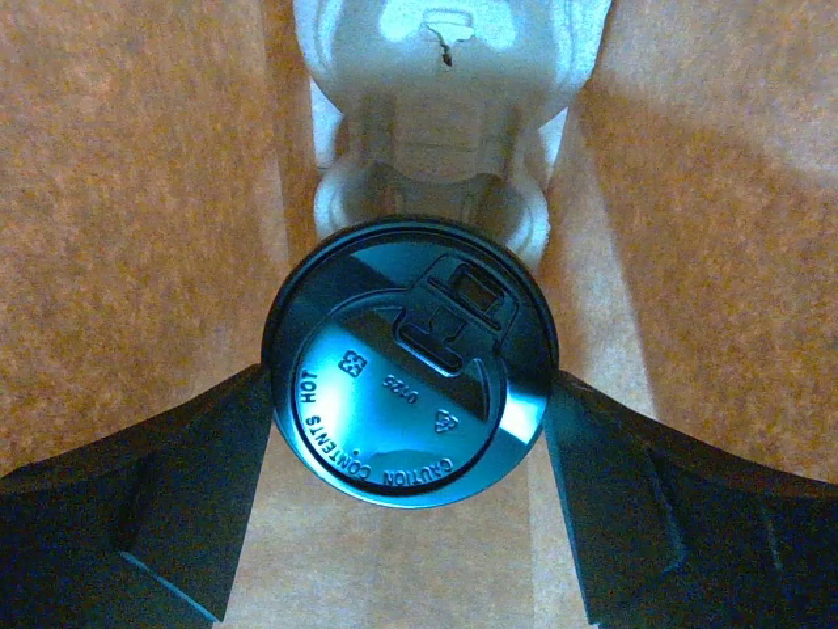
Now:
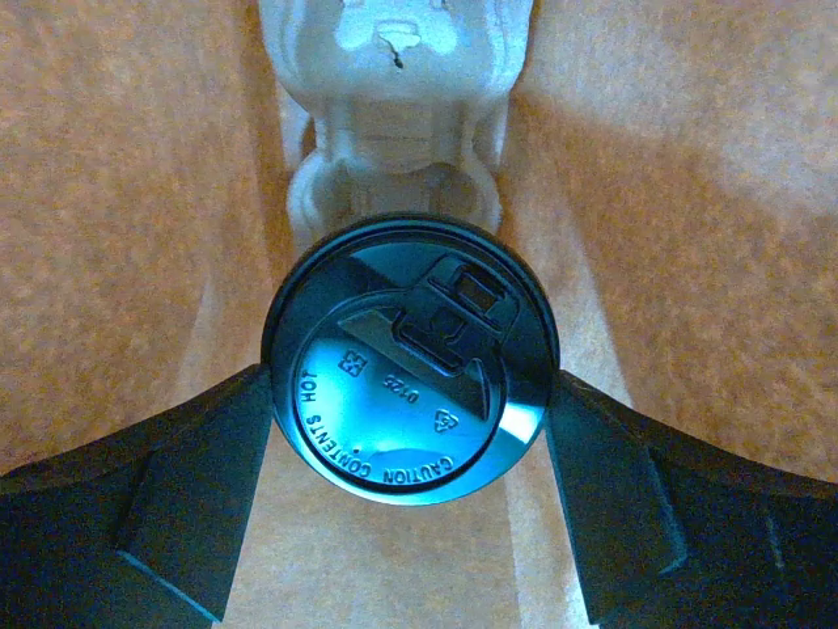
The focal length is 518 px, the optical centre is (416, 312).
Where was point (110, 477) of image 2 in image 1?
on the gripper
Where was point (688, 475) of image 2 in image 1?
on the gripper
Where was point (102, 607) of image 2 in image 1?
on the gripper
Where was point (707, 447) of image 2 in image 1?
on the gripper
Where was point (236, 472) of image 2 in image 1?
on the gripper
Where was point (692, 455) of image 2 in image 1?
on the gripper
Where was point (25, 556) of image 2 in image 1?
on the gripper
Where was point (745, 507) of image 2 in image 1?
on the gripper
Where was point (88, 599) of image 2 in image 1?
on the gripper
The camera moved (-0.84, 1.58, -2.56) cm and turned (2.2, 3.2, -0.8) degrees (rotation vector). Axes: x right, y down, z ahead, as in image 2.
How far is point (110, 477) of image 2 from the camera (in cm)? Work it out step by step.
Match in image 1: it moves with the camera, so can't triangulate
Depth by eye: about 6.9 cm
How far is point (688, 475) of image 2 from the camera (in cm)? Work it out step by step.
Match in image 1: it moves with the camera, so can't triangulate
Depth by eye: about 7.3 cm
